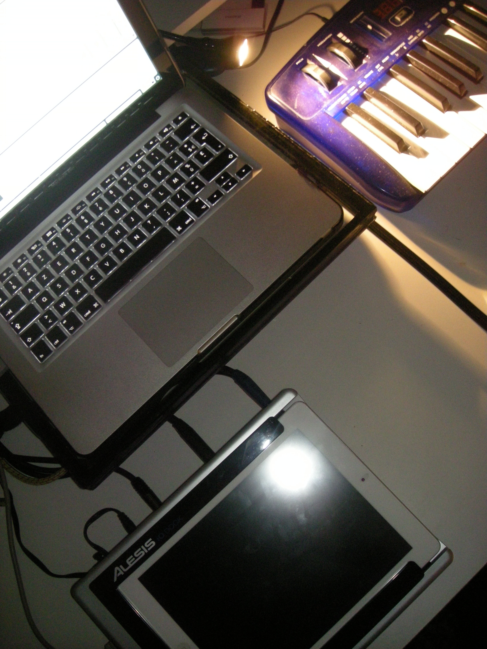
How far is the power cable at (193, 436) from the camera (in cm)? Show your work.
Edge pixels: (170, 415), (211, 459)
Physical span: about 5.7 cm
Span in the image = sqrt((211 - 170)^2 + (459 - 415)^2) = 60 px
Focal length: about 660 px
Distance = focal length * physical span / span in the image = 660 * 5.7 / 60 = 62.7 cm
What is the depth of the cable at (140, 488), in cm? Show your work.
Edge pixels: (119, 467), (158, 507)
Physical span: about 5.3 cm
Span in the image = sqrt((158 - 119)^2 + (507 - 467)^2) = 56 px
Distance = focal length * physical span / span in the image = 660 * 5.3 / 56 = 62.5 cm
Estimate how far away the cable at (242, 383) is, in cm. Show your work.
Edge pixels: (223, 366), (269, 403)
Physical span: about 5.7 cm
Span in the image = sqrt((269 - 223)^2 + (403 - 366)^2) = 59 px
Distance = focal length * physical span / span in the image = 660 * 5.7 / 59 = 63.8 cm
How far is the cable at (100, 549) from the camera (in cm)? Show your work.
Edge pixels: (92, 556), (131, 520)
Physical span: about 5.1 cm
Span in the image = sqrt((131 - 92)^2 + (556 - 520)^2) = 53 px
Distance = focal length * physical span / span in the image = 660 * 5.1 / 53 = 63.5 cm
